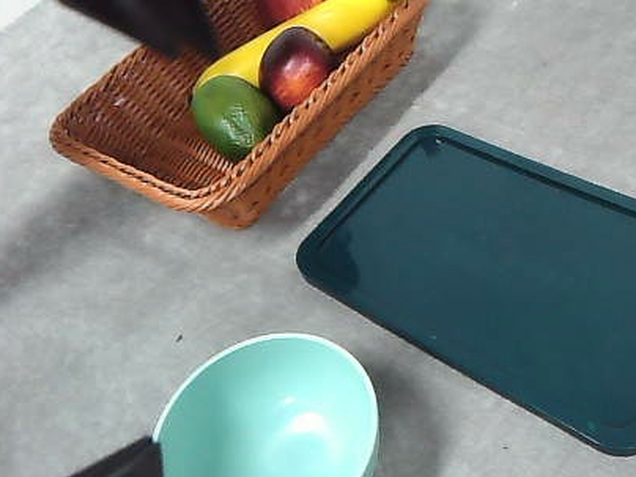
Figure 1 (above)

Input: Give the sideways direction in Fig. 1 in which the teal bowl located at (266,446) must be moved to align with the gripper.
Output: Right.
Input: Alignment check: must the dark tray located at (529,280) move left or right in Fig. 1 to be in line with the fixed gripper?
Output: Left.
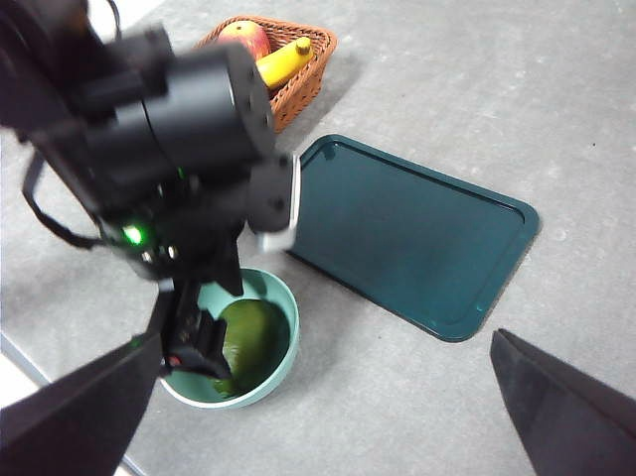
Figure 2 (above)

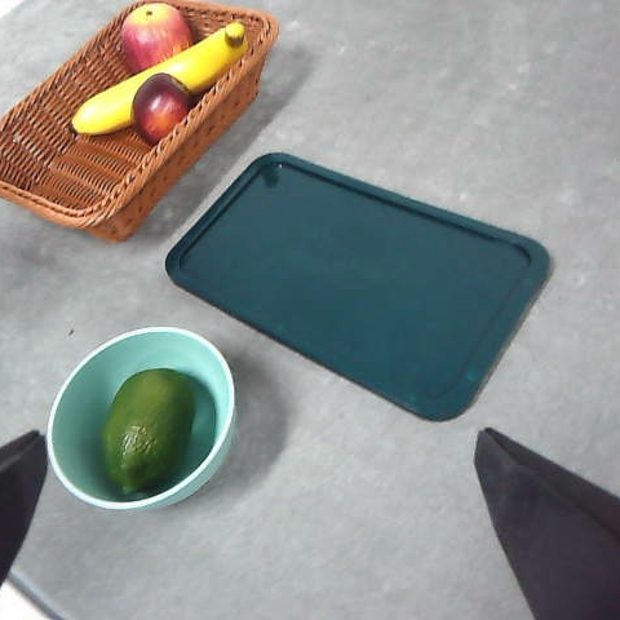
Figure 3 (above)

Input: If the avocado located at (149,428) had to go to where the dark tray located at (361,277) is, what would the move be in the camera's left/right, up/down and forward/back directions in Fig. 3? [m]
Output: 0.145 metres to the right, 0.098 metres up and 0.082 metres forward.
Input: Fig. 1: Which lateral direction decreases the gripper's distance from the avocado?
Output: Left.
